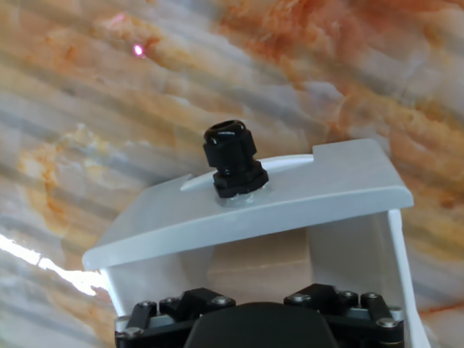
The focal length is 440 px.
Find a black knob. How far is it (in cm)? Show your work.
Position in the image: (241, 177)
Edge pixels: (221, 122), (245, 192)
Span in the image = √((245 - 221)² + (192 - 122)²) = 74 px
Actual span ≈ 3.7 cm
Distance from the camera = focal length · actual span / span in the image = 440 · 3.7 / 74 = 22.0 cm
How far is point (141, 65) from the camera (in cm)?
28.1
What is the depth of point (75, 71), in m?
0.286
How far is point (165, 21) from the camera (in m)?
0.270
